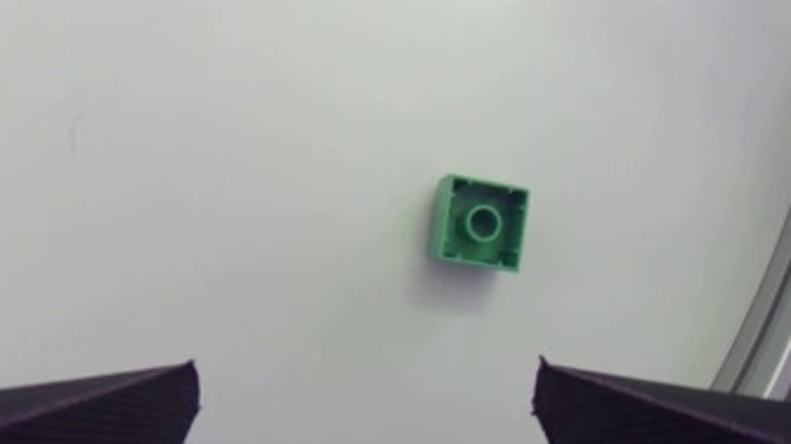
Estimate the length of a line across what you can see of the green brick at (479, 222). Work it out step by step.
Real size ≈ 3.3 cm
Edges: (473, 266), (485, 182)
Size in the image = sqrt((485 - 473)^2 + (266 - 182)^2) = 85 px
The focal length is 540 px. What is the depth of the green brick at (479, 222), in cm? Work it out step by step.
Depth = focal length * real size / size in the image = 540 * 3.3 / 85 = 21.0 cm
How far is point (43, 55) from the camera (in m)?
0.200
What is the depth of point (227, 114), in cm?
20.7
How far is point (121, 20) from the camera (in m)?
0.203
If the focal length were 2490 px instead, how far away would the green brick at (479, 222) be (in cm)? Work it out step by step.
Depth = focal length * real size / size in the image = 2490 * 3.3 / 85 = 96.7 cm
